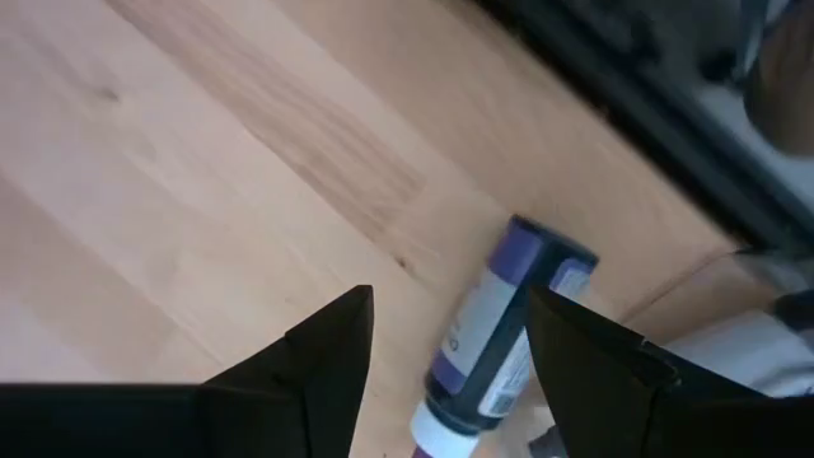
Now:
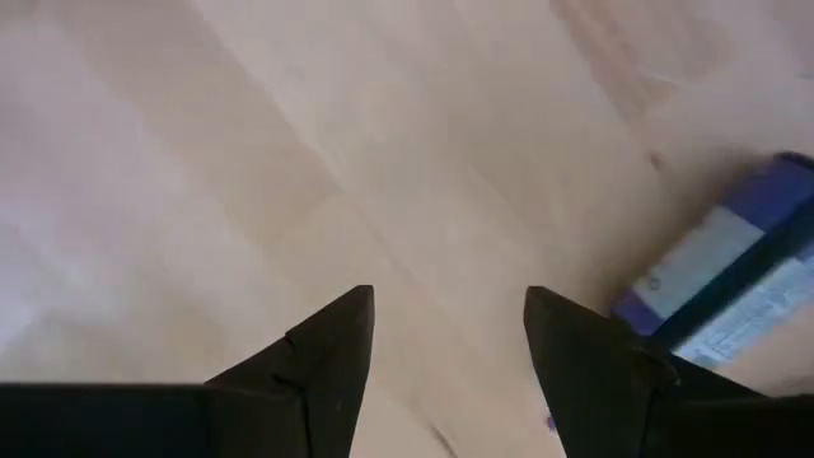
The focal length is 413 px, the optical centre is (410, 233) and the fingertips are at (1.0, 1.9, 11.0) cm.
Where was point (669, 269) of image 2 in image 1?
[462, 328]
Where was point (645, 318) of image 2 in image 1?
[455, 378]
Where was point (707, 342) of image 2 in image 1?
[501, 387]
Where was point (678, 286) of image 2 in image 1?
[472, 342]
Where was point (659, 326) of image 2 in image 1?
[464, 383]
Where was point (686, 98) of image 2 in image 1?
[410, 215]
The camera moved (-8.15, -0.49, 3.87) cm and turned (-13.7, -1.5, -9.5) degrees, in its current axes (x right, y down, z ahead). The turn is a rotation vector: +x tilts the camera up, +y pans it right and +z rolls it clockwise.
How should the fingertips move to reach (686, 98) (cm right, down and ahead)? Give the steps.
In image 1: (410, 215)
Lens distortion: small
Corrected for the turn = (410, 215) rotated by (13.7, 1.5, 9.5) degrees = (433, 115)
Disparity in x = 433 - 686 = -253 px
Pixels from centre = 433 - 410 = 23 px
Depth = (focal length · move right - pixels from centre · move ahead) / disparity = (413 · (-8.15) - 23 · 3.87) / (-253) = (-3365.95 - 89.01) / (-253) = -3454.96 / (-253) = 13.7 cm
Right of the camera = (x - centre x) · depth / focal length = (686 - 410) · 13.7 / 413 = 9.2 cm
Down from the camera = (y - centre y) · depth / focal length = (98 - 233) · 13.7 / 413 = -4.5 cm
Offset = (right, down, depth) - fingertips = (9.2, -4.5, 13.7) - (1.0, 1.9, 11.0) = (8.2, -6.4, 2.7) cm
Is that point where the fingertips would close? no
